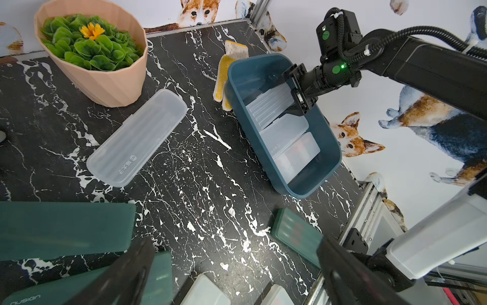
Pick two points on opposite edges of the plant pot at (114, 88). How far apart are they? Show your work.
Real size ≈ 13.9 cm
Edges: (65, 74), (131, 14)
Size in the image = sqrt((131 - 65)^2 + (74 - 14)^2) = 89 px
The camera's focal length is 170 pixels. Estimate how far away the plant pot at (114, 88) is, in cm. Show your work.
Depth = focal length * real size / size in the image = 170 * 13.9 / 89 = 26.6 cm
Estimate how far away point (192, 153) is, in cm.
38.6
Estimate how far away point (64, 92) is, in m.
0.321
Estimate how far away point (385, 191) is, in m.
0.598
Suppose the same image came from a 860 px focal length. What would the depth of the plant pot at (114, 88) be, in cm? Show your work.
Depth = focal length * real size / size in the image = 860 * 13.9 / 89 = 134.3 cm
